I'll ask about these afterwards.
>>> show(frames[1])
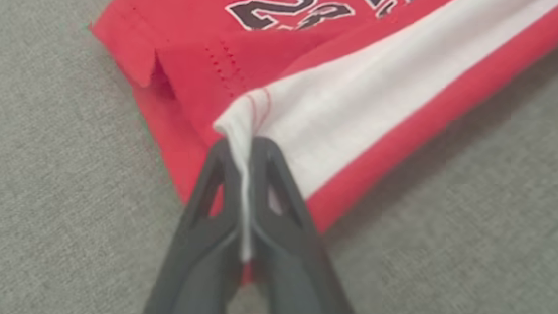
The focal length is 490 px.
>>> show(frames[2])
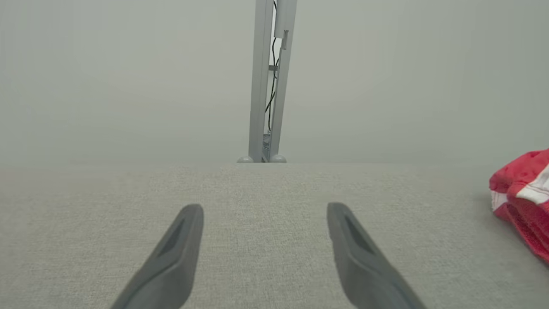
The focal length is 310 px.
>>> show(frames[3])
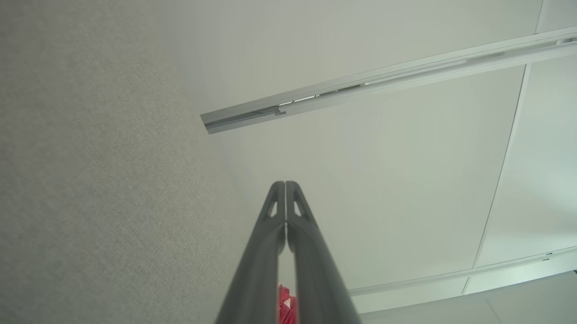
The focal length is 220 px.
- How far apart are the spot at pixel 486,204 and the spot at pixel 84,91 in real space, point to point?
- About 130.5 cm, straight-line.
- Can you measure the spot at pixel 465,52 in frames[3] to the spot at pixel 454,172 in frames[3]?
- About 43.6 cm.
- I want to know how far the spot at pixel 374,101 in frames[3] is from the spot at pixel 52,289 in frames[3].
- Just about 75.6 cm.
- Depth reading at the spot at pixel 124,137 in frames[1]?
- Close to 16.8 cm.
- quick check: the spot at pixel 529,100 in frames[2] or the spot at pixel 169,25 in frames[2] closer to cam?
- The spot at pixel 169,25 in frames[2] sits closer.
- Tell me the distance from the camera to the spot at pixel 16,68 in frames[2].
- Roughly 54.9 cm.
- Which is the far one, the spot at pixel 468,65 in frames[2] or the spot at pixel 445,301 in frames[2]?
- The spot at pixel 468,65 in frames[2].
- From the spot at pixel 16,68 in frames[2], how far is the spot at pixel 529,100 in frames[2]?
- approx 109.5 cm
